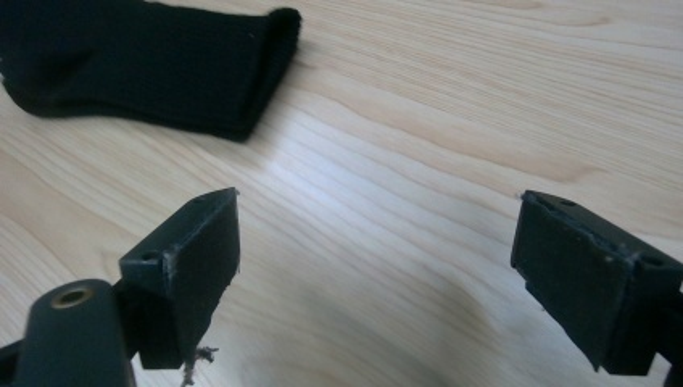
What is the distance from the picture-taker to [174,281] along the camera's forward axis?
65 millimetres

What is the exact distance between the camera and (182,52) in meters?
0.18

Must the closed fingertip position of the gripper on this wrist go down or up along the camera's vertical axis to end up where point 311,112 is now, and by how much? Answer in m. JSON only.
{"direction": "up", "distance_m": 0.046}

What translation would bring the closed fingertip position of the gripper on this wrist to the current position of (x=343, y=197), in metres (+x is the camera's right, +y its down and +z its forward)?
(-0.008, -0.005, 0.031)

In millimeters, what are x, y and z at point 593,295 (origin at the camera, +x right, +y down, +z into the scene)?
(50, 21, 69)

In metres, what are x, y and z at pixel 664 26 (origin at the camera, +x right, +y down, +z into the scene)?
(0.162, -0.083, 0.175)

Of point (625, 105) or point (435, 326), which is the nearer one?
point (435, 326)

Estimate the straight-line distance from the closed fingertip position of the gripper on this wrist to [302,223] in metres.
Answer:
0.04

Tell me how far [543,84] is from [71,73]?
0.24m

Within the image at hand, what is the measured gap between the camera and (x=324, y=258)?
5.19 inches

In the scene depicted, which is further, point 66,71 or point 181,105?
point 66,71

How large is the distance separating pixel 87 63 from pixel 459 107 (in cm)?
19.4

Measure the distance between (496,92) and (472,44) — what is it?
0.04m

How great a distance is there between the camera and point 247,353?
4.63 inches

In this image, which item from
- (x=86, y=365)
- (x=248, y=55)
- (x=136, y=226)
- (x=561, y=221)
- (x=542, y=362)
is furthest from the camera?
(x=248, y=55)

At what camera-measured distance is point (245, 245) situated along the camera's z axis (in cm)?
13.7

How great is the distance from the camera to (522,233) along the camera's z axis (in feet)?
0.30

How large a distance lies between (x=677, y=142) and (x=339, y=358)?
0.16m

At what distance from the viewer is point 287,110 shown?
171mm

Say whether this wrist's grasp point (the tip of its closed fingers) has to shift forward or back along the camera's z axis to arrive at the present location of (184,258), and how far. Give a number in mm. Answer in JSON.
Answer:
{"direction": "back", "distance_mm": 44}

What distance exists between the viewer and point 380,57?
0.601 ft

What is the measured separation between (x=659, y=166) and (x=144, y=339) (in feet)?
0.60

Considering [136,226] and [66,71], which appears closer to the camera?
[136,226]

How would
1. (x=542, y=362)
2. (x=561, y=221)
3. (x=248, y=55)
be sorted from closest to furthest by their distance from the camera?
(x=561, y=221) → (x=542, y=362) → (x=248, y=55)

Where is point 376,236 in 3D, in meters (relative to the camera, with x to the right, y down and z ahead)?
(0.013, 0.016, 0.134)

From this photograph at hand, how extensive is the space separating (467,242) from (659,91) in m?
0.12

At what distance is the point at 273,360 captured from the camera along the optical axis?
11.6cm
